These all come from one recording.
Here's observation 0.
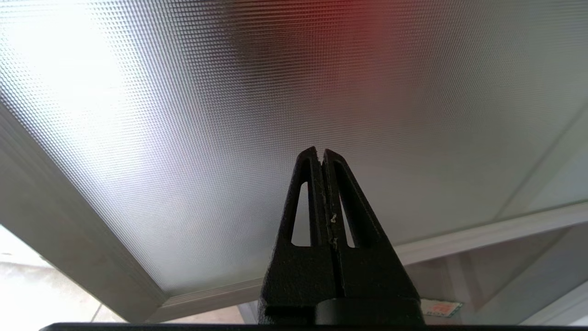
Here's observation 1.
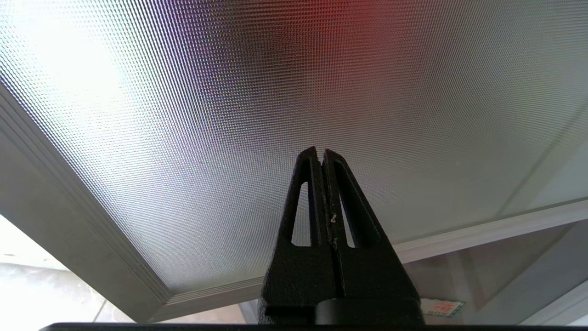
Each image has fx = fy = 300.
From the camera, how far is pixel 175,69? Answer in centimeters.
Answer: ~22.6 cm
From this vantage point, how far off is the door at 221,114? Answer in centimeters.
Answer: ~25.8 cm
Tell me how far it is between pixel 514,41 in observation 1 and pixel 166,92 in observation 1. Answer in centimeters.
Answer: ~29.2 cm
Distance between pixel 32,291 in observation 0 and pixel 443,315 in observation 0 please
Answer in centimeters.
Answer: ~146.9 cm
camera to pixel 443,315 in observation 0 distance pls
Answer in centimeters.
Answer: ~64.0 cm
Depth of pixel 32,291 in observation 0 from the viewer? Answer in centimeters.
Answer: ~116.6 cm
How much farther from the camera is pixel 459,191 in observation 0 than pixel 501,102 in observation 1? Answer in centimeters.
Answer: 4.6 cm
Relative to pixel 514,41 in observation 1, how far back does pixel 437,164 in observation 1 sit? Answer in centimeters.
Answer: ~8.9 cm
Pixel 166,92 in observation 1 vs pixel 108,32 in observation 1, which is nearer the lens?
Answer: pixel 108,32 in observation 1
